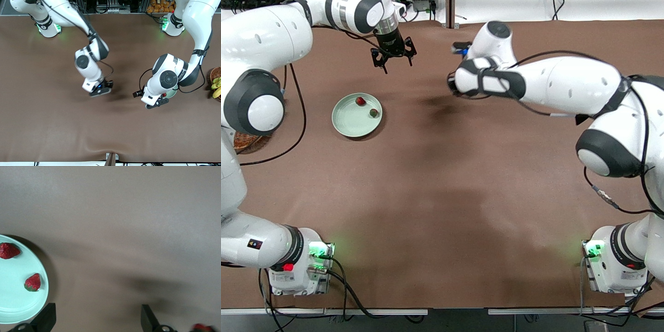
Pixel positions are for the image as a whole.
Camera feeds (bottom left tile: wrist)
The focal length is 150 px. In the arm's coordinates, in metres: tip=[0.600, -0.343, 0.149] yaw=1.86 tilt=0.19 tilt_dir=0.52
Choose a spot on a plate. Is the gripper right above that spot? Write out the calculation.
Plate: at (9, 304)
Spot straight below the gripper: (99, 267)
Gap right in the picture ≈ -0.204 m
Gap up in the picture ≈ -0.079 m
Picture right, in the arm's axes = (cos(yaw), sin(yaw)) = (cos(1.86), sin(1.86)) = (-0.285, 0.958)
Picture up, in the arm's axes = (-sin(yaw), cos(yaw)) = (-0.958, -0.285)
Move = gap right × picture right + gap up × picture up = -0.204 × (-0.285, 0.958) + (-0.079) × (-0.958, -0.285) = (0.134, -0.173) m
Target = tip + move = (0.600, -0.343) + (0.134, -0.173) = (0.734, -0.516) m
Length of the move = √(0.134² + (-0.173)²) = 0.219 m
Lined up (within 0.02 m)? 0.219 ≥ 0.02, so no
